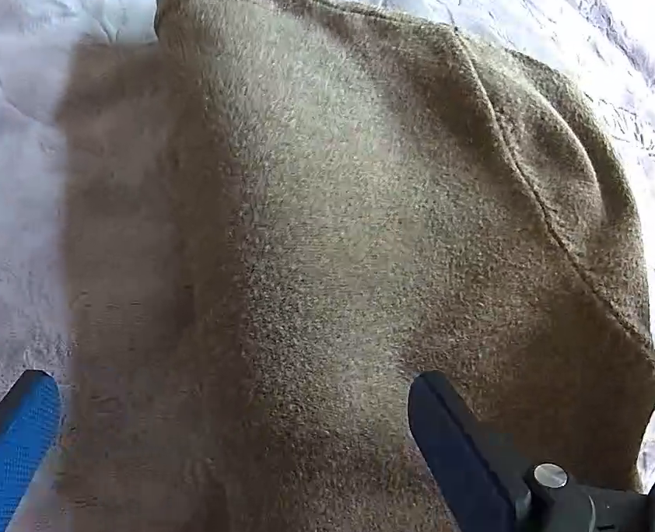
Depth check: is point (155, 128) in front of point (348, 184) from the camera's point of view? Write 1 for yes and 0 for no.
0
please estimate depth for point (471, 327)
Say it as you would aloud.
Eighteen centimetres
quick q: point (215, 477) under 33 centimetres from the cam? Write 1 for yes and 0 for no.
1
